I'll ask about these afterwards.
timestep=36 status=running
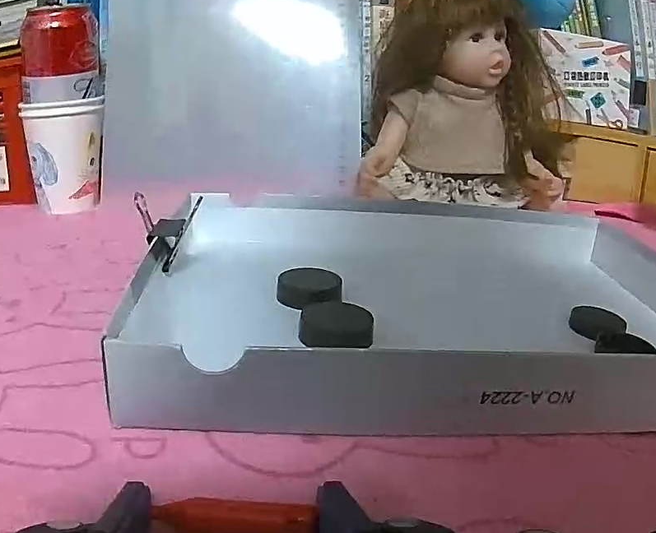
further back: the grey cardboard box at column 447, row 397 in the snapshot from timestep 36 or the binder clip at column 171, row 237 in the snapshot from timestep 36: binder clip
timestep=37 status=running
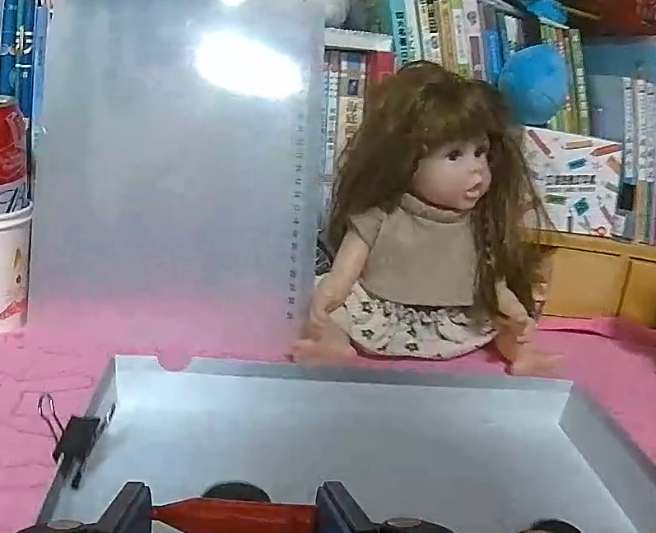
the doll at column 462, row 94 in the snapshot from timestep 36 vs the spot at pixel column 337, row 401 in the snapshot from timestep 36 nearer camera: spot at pixel column 337, row 401 in the snapshot from timestep 36
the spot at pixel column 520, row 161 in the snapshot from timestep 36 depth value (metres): 0.52
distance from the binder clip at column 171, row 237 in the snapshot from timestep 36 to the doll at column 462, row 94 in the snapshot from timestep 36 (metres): 0.32
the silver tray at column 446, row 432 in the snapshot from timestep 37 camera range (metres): 0.36
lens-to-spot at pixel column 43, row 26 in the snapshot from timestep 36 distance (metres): 0.43
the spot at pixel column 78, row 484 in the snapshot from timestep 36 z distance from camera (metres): 0.17
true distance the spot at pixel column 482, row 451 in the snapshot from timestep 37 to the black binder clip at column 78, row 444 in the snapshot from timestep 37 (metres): 0.23
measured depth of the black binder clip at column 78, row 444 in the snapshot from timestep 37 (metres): 0.25
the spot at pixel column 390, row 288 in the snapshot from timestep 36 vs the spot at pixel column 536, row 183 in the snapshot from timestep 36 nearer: spot at pixel column 390, row 288 in the snapshot from timestep 36
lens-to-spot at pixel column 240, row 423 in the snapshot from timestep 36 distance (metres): 0.20
